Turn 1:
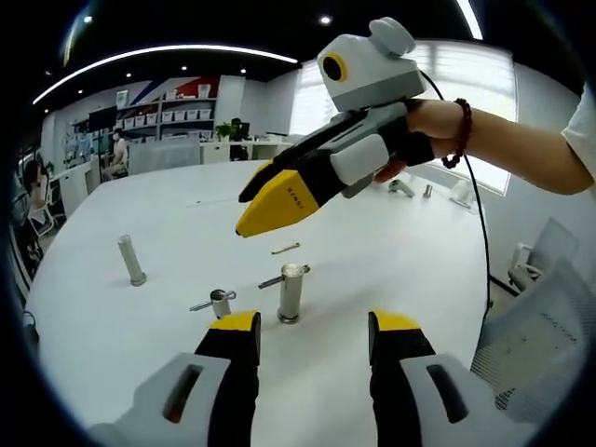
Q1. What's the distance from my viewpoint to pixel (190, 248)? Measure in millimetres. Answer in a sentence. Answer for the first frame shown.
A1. The distance between the lens and pixel (190, 248) is 269 mm.

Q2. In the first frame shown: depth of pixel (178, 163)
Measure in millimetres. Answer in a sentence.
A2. Measured from the camera, pixel (178, 163) is 828 mm away.

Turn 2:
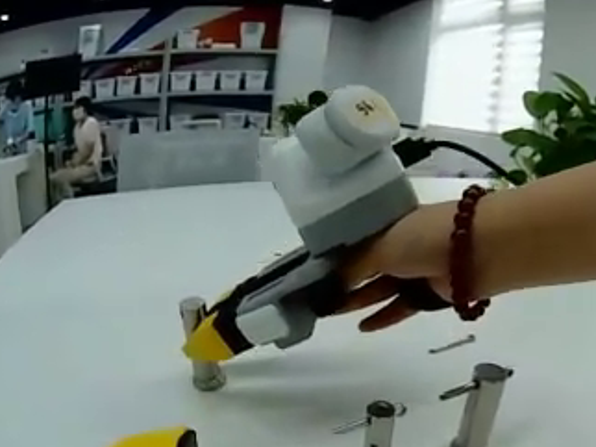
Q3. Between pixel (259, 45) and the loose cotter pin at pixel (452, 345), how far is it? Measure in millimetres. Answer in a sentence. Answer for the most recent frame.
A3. The segment joining the loose cotter pin at pixel (452, 345) and pixel (259, 45) has a length of 5147 mm.

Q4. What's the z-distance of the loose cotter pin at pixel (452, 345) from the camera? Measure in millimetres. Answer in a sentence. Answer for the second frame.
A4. From the look of it, the loose cotter pin at pixel (452, 345) is 315 mm from the camera.

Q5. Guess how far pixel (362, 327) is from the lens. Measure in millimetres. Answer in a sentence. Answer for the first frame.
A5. The distance from the camera to pixel (362, 327) is 191 mm.

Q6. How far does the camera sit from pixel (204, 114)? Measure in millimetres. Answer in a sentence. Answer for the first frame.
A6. Relative to the camera, pixel (204, 114) sits at a depth of 3655 mm.

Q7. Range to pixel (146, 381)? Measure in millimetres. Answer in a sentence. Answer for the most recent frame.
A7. From the lens, pixel (146, 381) is about 278 mm away.

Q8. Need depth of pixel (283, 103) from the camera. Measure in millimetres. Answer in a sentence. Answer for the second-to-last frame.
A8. The distance between the lens and pixel (283, 103) is 3920 mm.

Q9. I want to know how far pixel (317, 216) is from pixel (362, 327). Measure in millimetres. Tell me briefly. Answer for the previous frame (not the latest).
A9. Straight-line distance, pixel (317, 216) to pixel (362, 327): 292 mm.

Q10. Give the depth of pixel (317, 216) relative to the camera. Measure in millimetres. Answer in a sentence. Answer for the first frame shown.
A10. From the look of it, pixel (317, 216) is 447 mm from the camera.

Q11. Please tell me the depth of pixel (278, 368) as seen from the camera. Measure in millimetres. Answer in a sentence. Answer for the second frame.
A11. Pixel (278, 368) sits 298 mm from the camera.

